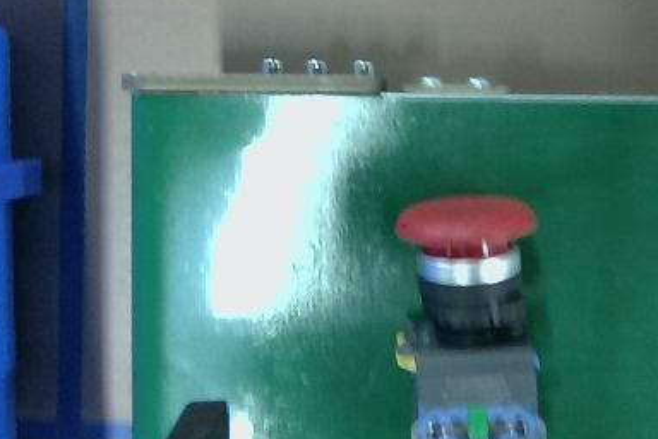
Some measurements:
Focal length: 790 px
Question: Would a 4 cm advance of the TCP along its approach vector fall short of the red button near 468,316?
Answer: Yes.

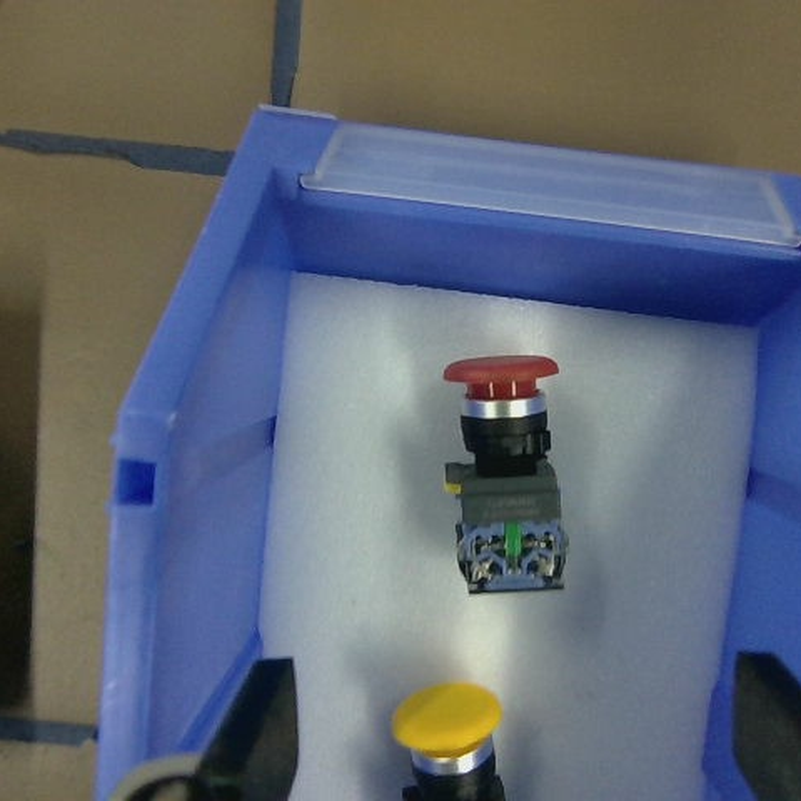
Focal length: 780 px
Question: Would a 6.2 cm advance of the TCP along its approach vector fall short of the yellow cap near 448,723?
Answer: Yes.

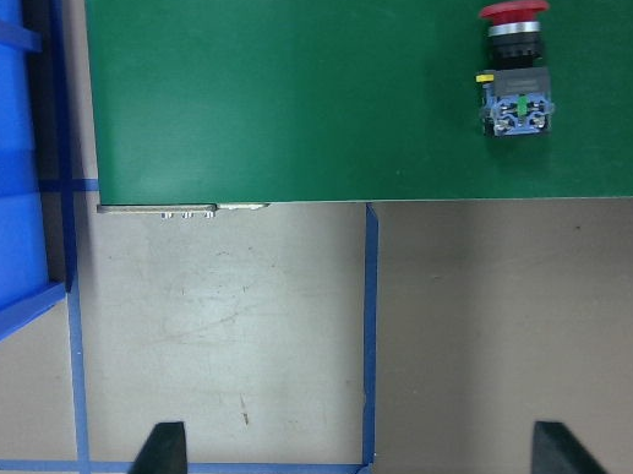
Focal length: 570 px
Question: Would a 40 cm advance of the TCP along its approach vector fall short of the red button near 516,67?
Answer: No.

